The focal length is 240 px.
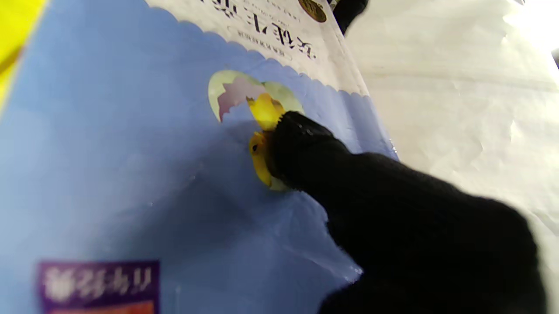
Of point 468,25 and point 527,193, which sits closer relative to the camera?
point 527,193

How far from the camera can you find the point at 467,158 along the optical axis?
1.885 feet

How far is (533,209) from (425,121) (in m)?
0.33

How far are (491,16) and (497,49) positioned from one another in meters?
0.15

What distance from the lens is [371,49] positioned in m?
0.72

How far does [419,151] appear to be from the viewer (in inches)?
22.88

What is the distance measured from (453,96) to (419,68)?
121 millimetres

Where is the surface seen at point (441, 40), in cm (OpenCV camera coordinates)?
(52.1, -34.9, 71.1)

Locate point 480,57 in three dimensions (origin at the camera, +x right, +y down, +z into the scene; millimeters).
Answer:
(607, -283, 673)

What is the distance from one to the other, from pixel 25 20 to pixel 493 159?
84.6 centimetres

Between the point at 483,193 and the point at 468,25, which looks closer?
the point at 483,193

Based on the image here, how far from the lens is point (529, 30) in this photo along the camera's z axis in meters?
0.71

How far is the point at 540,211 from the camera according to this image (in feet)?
1.86

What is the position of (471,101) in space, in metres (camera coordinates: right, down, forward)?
(0.528, -0.143, 0.614)

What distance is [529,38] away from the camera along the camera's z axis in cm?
69.8

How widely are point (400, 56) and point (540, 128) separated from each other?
39.5 centimetres

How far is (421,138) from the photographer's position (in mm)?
585

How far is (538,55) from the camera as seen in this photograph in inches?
26.44

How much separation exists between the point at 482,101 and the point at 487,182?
21.2 cm

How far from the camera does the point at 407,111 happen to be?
0.61 meters
